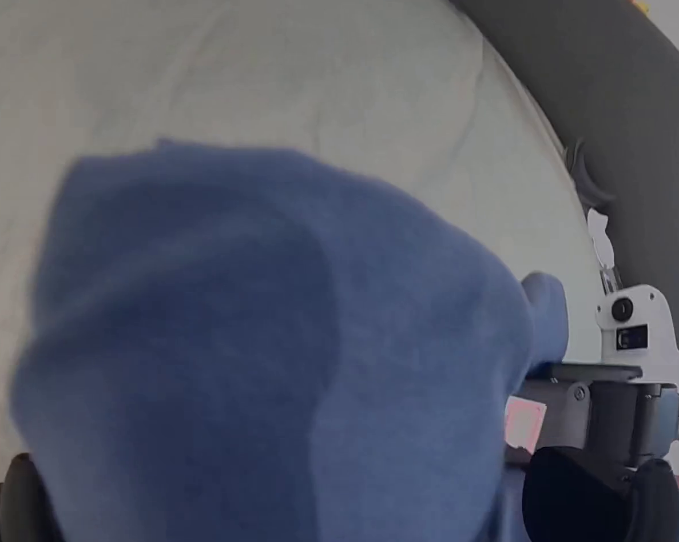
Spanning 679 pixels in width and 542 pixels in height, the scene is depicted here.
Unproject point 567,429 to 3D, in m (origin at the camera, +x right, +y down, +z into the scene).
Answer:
(0.089, 0.061, 0.096)

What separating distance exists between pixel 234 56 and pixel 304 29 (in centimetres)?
9.2

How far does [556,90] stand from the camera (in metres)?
0.720

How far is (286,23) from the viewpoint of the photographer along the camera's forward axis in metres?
0.208

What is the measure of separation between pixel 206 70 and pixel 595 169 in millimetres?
907

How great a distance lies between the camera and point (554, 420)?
0.327ft

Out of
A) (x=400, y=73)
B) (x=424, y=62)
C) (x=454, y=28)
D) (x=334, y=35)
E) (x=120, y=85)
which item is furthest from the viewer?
(x=454, y=28)

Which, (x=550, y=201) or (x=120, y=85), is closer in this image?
(x=120, y=85)

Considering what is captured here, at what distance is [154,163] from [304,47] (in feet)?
0.546

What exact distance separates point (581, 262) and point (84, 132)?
0.576 metres

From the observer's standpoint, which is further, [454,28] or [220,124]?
[454,28]

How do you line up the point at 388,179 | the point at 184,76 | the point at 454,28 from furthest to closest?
1. the point at 454,28
2. the point at 388,179
3. the point at 184,76

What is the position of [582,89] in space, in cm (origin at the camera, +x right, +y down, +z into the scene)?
(66.9, -52.5, 65.1)

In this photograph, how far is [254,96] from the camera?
0.158 metres

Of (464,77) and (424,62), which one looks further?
(464,77)

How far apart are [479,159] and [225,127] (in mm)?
252

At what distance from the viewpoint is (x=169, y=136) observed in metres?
0.122

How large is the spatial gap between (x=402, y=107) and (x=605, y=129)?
0.779m

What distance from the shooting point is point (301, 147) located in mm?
162

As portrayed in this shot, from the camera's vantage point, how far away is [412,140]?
0.230 m

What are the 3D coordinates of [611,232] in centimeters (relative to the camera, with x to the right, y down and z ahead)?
(67.5, -11.0, 62.4)

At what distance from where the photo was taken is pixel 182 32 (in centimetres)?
14.7

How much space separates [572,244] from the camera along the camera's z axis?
16.15 inches
